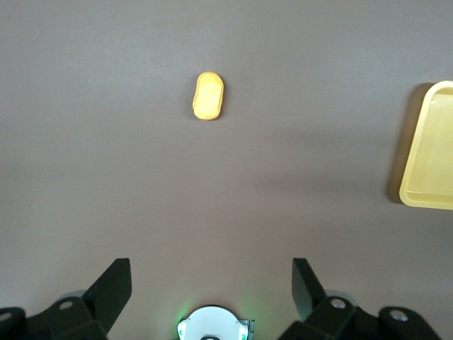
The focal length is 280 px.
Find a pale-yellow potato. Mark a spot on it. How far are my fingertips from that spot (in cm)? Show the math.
Where the fingertips would meet: at (211, 276), depth ≈ 16.4 cm
Pale-yellow potato: at (209, 97), depth ≈ 53.3 cm
Ahead = object depth - fingertip depth = 53.3 - 16.4 = 36.9 cm
Right of the fingertips ≈ -2.6 cm
Down from the fingertips ≈ -20.9 cm
Straight-line distance = √(ahead² + right² + down²) = √(36.9² + (-2.6)² + (-20.9)²) = 42.5 cm
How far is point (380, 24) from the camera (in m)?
0.529
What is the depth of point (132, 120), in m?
0.598
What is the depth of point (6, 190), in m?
0.654
